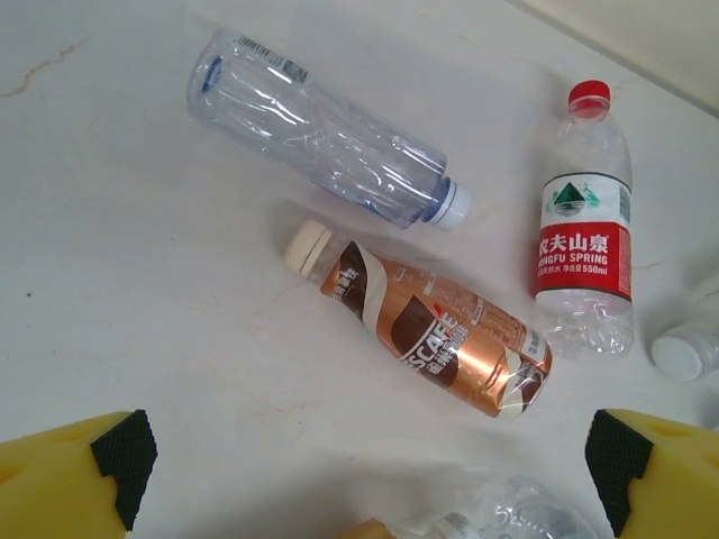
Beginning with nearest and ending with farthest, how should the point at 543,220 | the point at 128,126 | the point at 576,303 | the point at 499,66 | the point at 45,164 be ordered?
the point at 45,164 → the point at 128,126 → the point at 576,303 → the point at 543,220 → the point at 499,66

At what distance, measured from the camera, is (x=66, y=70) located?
0.835 feet

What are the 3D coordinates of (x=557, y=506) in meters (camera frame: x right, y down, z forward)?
(0.135, 0.163, 0.299)

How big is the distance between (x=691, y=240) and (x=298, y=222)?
39.3 cm

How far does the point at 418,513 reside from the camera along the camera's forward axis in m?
0.26

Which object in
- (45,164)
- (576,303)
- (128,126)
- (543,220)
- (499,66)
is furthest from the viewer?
(499,66)

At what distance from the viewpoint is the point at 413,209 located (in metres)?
0.28

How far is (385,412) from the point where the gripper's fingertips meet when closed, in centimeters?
18.7

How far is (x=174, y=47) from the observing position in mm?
283

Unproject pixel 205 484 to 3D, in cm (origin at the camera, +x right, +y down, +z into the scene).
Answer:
(-8.0, 11.2, 22.7)

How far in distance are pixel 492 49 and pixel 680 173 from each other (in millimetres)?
240

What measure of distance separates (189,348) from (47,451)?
0.17 meters

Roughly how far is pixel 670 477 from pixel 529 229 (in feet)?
1.00

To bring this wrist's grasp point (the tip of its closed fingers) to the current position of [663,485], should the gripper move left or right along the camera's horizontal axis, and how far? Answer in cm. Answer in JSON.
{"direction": "right", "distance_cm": 4.7}

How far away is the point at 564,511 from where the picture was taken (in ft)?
0.98

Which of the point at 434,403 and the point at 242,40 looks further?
the point at 434,403

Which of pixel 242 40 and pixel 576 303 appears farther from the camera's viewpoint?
pixel 576 303

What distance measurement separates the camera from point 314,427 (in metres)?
0.25

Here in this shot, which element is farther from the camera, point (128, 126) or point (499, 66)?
point (499, 66)

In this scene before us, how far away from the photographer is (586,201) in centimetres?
31.2

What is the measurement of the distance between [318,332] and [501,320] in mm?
108

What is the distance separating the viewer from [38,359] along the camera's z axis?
215mm

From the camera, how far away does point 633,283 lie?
38.3 cm

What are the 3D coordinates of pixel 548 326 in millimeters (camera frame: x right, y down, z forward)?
(134, 41, 313)

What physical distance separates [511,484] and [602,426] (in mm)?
238

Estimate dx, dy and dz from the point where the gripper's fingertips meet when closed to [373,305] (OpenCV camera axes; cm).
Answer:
(0.6, -1.4, 15.4)

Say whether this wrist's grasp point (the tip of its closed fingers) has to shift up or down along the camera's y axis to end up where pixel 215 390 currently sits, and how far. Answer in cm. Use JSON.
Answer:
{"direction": "down", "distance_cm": 3.1}
